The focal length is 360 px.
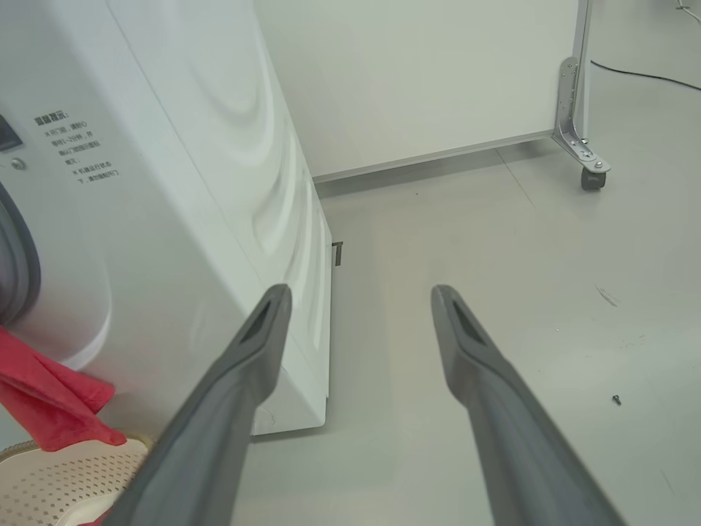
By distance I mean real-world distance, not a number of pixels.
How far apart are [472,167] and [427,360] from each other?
1.851ft

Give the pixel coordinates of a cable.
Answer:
[683,81]

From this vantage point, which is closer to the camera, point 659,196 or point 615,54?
point 659,196

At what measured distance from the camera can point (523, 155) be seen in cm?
89.4

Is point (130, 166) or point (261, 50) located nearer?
point (130, 166)

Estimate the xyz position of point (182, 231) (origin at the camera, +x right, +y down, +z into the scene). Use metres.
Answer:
(-0.116, -0.021, 0.247)

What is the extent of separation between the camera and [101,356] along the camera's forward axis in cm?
33.9

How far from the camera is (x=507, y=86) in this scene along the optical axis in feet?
2.456

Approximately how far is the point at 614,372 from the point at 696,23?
172.2 centimetres

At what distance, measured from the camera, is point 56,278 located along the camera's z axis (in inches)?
11.58

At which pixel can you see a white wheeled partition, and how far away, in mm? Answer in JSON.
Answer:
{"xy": [580, 109], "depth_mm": 784}

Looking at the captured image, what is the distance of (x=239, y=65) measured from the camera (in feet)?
1.279

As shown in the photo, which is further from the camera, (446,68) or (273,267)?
(446,68)

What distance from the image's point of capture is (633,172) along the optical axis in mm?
762

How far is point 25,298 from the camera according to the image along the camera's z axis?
0.304m

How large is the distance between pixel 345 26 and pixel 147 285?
61.7 centimetres

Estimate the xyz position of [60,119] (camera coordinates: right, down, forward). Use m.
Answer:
(-0.161, -0.080, 0.192)

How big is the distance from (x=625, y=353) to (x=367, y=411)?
14.18 inches

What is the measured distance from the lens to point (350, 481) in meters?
0.436
